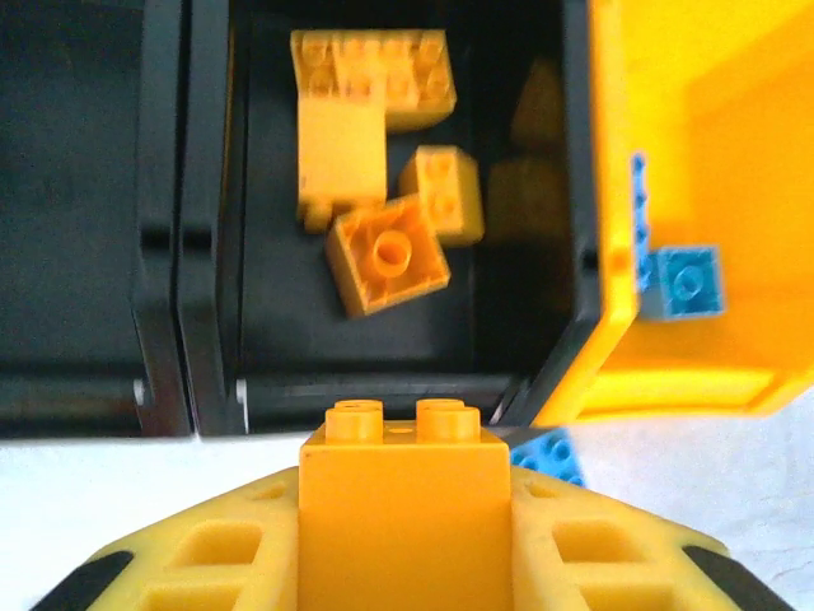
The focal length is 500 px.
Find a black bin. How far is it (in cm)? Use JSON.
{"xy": [272, 346], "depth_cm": 20.1}
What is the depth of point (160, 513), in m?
0.19
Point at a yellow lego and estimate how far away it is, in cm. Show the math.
Position in the image: (386, 255)
Edge pixels: (333, 272), (435, 236)
Size in pixels = √((435 - 333)² + (272 - 236)²) = 108 px
True size ≈ 4.1 cm
Distance from the camera = focal length · true size / size in pixels = 500 · 4.1 / 108 = 19.0 cm
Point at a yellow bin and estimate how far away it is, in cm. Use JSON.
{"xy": [702, 83], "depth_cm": 24.8}
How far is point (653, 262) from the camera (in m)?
0.23
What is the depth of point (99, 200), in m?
0.19
